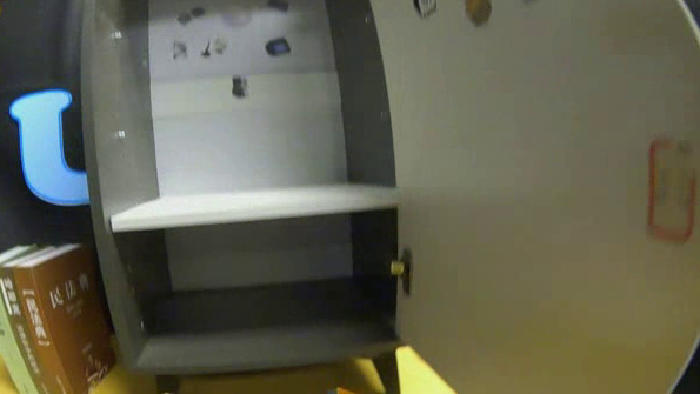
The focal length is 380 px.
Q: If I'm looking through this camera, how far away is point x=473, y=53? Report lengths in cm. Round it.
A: Approx. 28 cm
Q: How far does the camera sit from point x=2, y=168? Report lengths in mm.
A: Approx. 600 mm
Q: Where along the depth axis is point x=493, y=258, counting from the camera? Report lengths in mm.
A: Approx. 285 mm
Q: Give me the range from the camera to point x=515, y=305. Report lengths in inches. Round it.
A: Approx. 10 in
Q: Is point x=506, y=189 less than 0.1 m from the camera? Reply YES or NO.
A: NO
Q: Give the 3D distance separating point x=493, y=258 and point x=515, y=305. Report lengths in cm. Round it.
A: Approx. 5 cm
